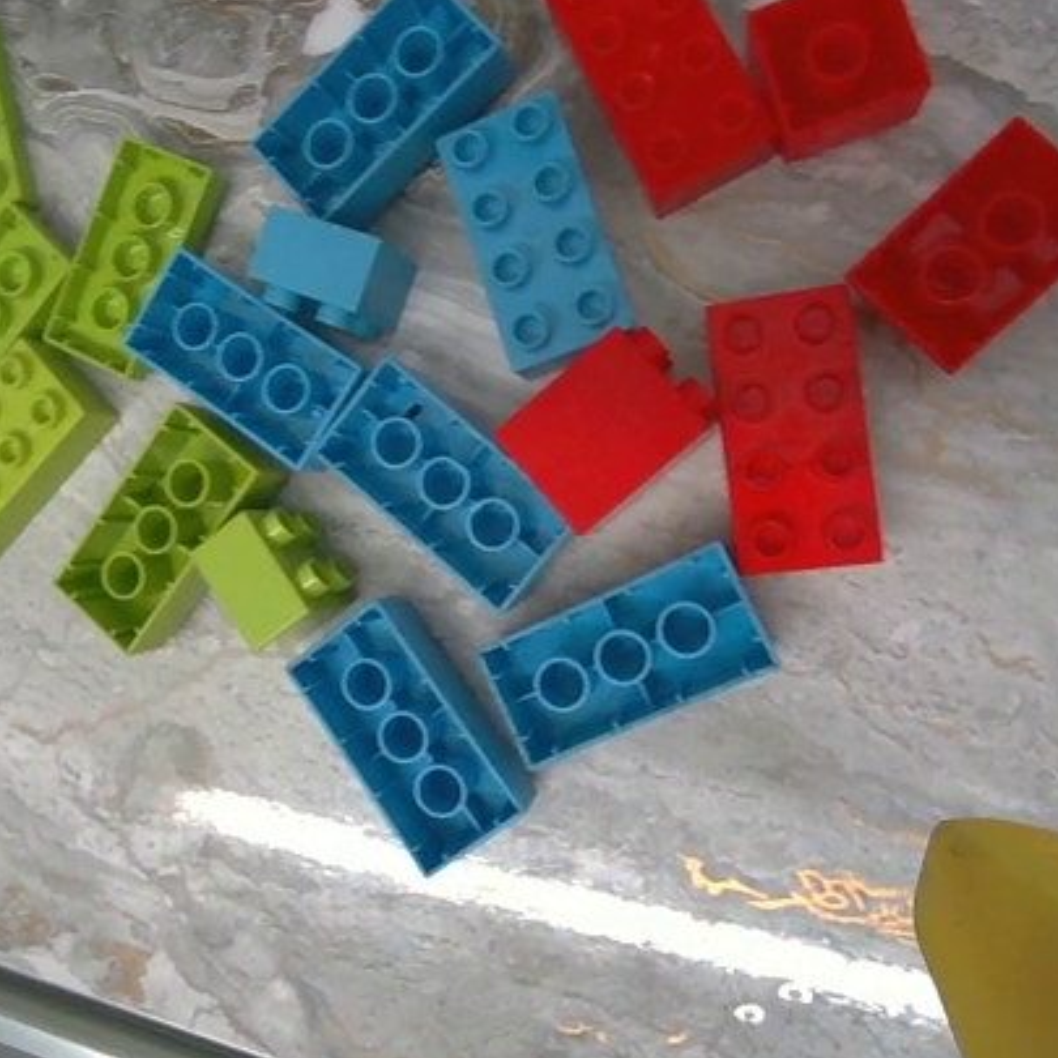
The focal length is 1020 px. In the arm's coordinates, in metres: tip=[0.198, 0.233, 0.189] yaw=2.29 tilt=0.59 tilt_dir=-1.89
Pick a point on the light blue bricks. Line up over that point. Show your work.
Light blue bricks: pixel (442, 479)
Going straight down, the gripper lands at: (631, 679)
Gap right in the picture ~ -0.046 m
Gap up in the picture ~ 0.049 m
Picture right, in the arm's axes = (cos(yaw), sin(yaw)) = (cos(2.29), sin(2.29)) = (-0.659, 0.752)
Picture up, in the arm's axes = (-sin(yaw), cos(yaw)) = (-0.752, -0.659)
Move = gap right * picture right + gap up * picture up = -0.046 * (-0.659, 0.752) + 0.049 * (-0.752, -0.659) = (-0.007, -0.067) m
Target = tip + move = (0.198, 0.233) + (-0.007, -0.067) = (0.191, 0.166) m
Distance to move = sqrt((-0.007)**2 + (-0.067)**2) = 0.067 m
Lined up to begin with (within 0.02 m)? 0.067 >= 0.02, so no
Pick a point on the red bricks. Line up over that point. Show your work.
Red bricks: pixel (795, 432)
Going straight down, the gripper lands at: (631, 679)
Gap right in the picture ~ 0.038 m
Gap up in the picture ~ 0.057 m
Picture right, in the arm's axes = (cos(yaw), sin(yaw)) = (cos(2.29), sin(2.29)) = (-0.659, 0.752)
Picture up, in the arm's axes = (-sin(yaw), cos(yaw)) = (-0.752, -0.659)
Move = gap right * picture right + gap up * picture up = 0.038 * (-0.659, 0.752) + 0.057 * (-0.752, -0.659) = (-0.068, -0.009) m
Target = tip + move = (0.198, 0.233) + (-0.068, -0.009) = (0.130, 0.224) m
Distance to move = sqrt((-0.068)**2 + (-0.009)**2) = 0.069 m
Lined up to begin with (within 0.02 m)? 0.069 >= 0.02, so no
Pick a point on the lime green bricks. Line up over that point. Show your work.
Lime green bricks: pixel (1, 440)
Going straight down, the gripper lands at: (631, 679)
Gap right in the picture ~ -0.174 m
Gap up in the picture ~ 0.066 m
Picture right, in the arm's axes = (cos(yaw), sin(yaw)) = (cos(2.29), sin(2.29)) = (-0.659, 0.752)
Picture up, in the arm's axes = (-sin(yaw), cos(yaw)) = (-0.752, -0.659)
Move = gap right * picture right + gap up * picture up = -0.174 * (-0.659, 0.752) + 0.066 * (-0.752, -0.659) = (0.065, -0.174) m
Target = tip + move = (0.198, 0.233) + (0.065, -0.174) = (0.263, 0.059) m
Distance to move = sqrt(0.065**2 + (-0.174)**2) = 0.186 m
Lined up to begin with (within 0.02 m)? 0.186 >= 0.02, so no
